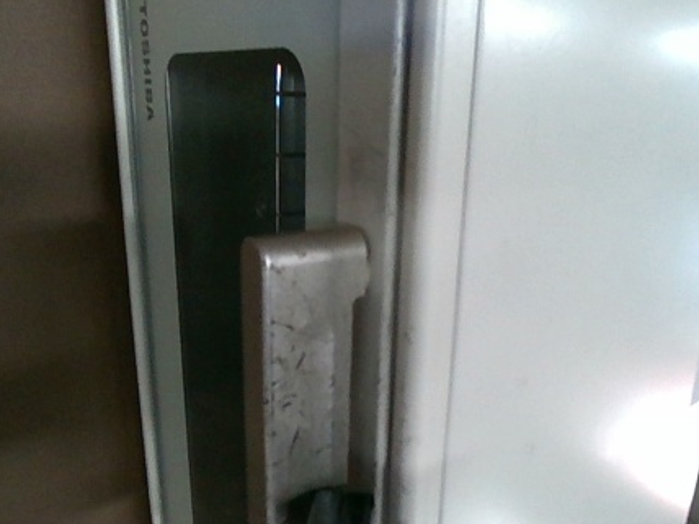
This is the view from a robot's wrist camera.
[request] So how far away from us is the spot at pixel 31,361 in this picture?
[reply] 0.290 m.
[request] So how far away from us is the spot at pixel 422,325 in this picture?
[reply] 0.142 m.
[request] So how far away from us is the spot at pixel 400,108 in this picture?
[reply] 0.132 m.
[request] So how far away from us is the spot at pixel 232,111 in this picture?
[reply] 0.197 m.
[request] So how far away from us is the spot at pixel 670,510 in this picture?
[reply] 0.275 m.
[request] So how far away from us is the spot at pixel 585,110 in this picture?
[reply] 0.160 m.
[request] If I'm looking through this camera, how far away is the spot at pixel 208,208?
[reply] 0.222 m.
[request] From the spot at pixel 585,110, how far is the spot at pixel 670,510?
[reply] 0.211 m.
